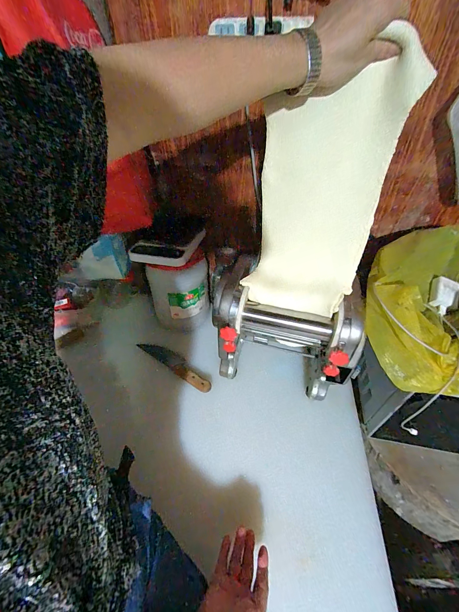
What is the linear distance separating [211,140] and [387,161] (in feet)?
1.186

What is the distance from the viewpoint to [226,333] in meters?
0.520

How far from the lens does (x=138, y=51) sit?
0.243 m

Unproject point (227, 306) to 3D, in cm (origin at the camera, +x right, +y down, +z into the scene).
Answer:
(-0.4, 0.1, 52.9)

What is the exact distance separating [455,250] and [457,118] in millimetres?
245

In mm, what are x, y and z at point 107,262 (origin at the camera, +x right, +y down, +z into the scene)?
(-308, -109, 667)

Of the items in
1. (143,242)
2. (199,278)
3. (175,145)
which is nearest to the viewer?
(175,145)

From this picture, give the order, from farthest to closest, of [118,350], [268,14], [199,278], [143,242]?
[118,350] > [199,278] > [143,242] > [268,14]

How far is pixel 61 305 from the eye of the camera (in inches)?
32.35

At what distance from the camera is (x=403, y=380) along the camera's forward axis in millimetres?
452

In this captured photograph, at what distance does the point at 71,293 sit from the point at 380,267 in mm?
902

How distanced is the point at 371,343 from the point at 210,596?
45.2cm

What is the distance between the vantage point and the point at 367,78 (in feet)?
1.075

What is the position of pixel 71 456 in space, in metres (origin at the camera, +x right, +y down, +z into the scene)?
(-0.122, 0.116, 0.205)

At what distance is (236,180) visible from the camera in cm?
65.9

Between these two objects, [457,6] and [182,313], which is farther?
[182,313]

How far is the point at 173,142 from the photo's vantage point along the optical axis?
582mm

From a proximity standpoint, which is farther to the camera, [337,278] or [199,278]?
[199,278]

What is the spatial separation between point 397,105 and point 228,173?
15.00 inches

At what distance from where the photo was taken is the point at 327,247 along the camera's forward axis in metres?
0.500

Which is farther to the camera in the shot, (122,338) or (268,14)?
(122,338)

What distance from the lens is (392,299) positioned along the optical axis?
45.6 centimetres

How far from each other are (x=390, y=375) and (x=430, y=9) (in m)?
0.615
